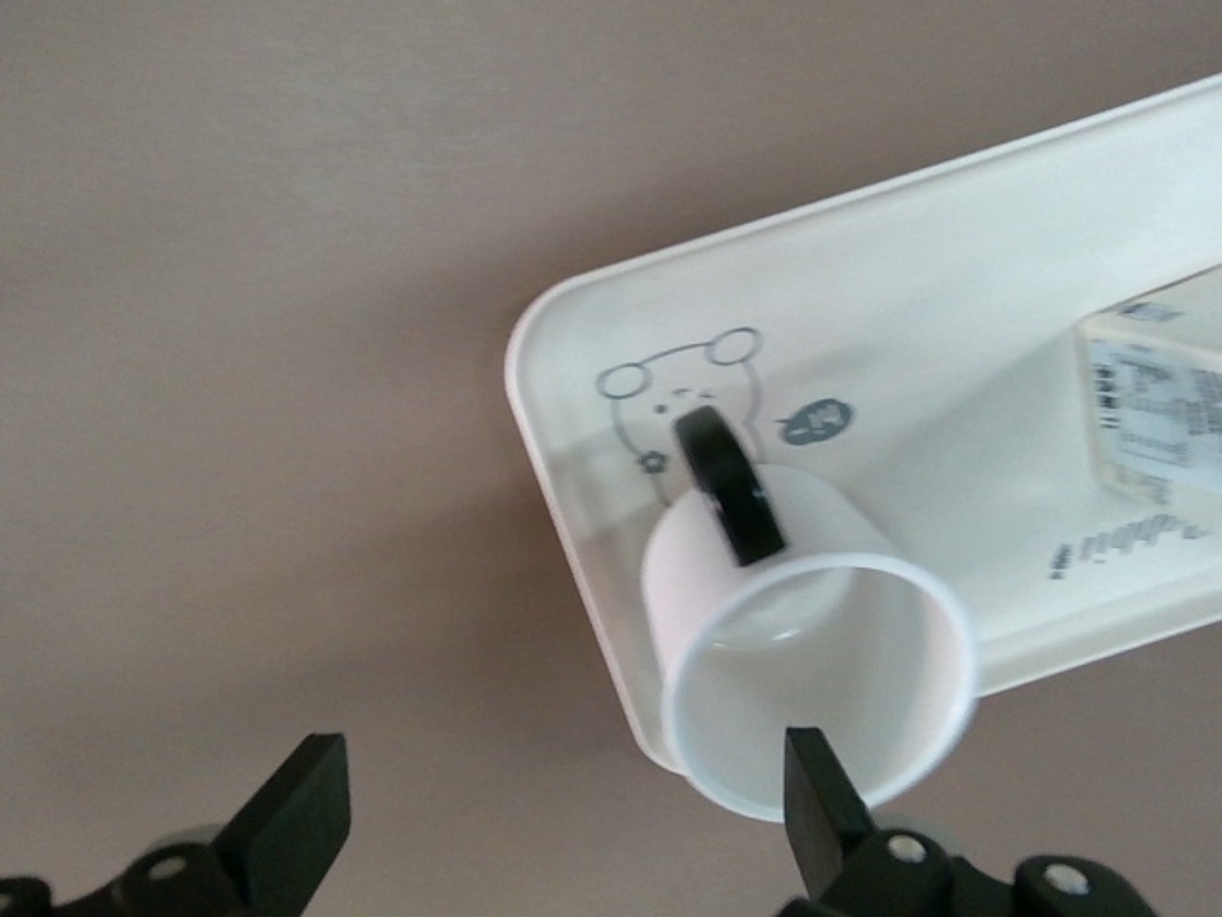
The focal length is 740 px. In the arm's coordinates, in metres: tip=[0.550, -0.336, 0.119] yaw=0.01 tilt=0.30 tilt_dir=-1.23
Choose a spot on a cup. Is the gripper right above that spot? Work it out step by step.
Cup: pixel (800, 631)
Spot straight below the gripper: (555, 517)
Error right in the image: about 0.100 m
Error up in the image: about -0.061 m
Image right, in the arm's axes = (cos(yaw), sin(yaw)) = (cos(0.01), sin(0.01)) = (1.000, 0.010)
Image up, in the arm's axes = (-sin(yaw), cos(yaw)) = (-0.010, 1.000)
Move = error right * image right + error up * image up = 0.100 * (1.000, 0.010) + (-0.061) * (-0.010, 1.000) = (0.101, -0.060) m
New position = tip + move = (0.550, -0.336) + (0.101, -0.060) = (0.651, -0.396) m
Length of the move = sqrt(0.101^2 + (-0.060)^2) = 0.117 m
Lined up (within 0.02 m)? 0.117 >= 0.02, so no
